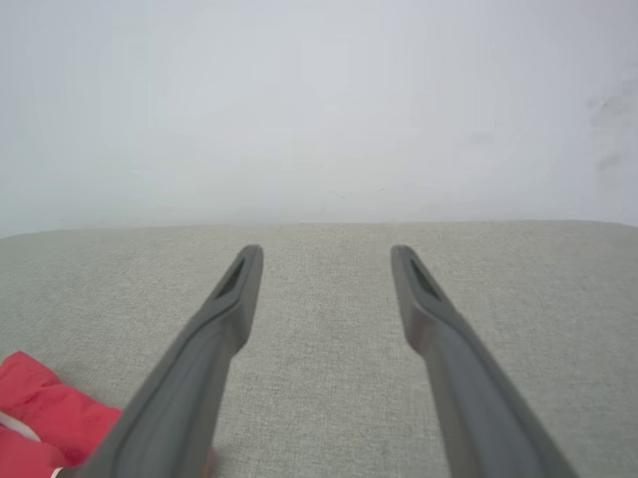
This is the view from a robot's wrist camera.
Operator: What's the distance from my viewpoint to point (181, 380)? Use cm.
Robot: Its depth is about 6.4 centimeters.
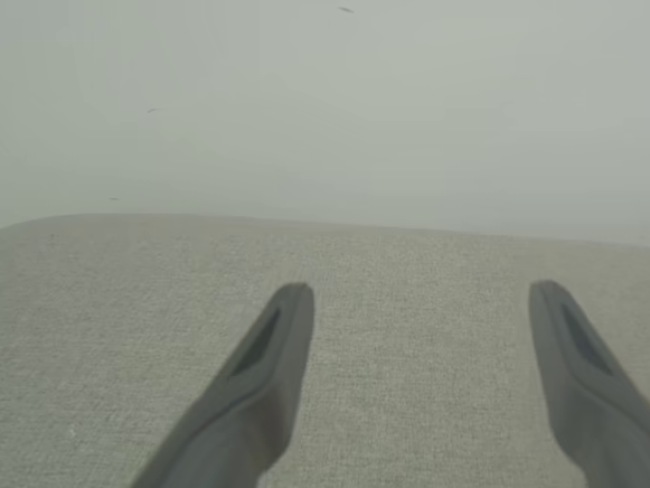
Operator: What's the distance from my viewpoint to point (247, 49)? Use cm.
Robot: Its depth is about 61.0 centimeters.
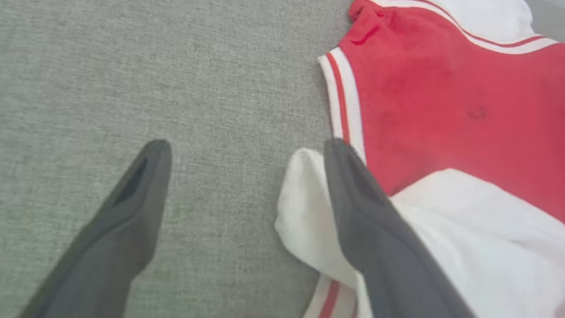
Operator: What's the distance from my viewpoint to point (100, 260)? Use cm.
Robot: Its depth is about 7.0 centimeters.
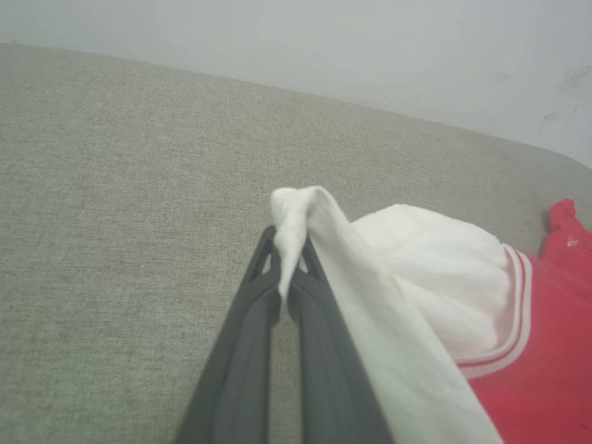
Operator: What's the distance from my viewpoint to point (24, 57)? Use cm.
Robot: Its depth is about 31.3 centimeters.
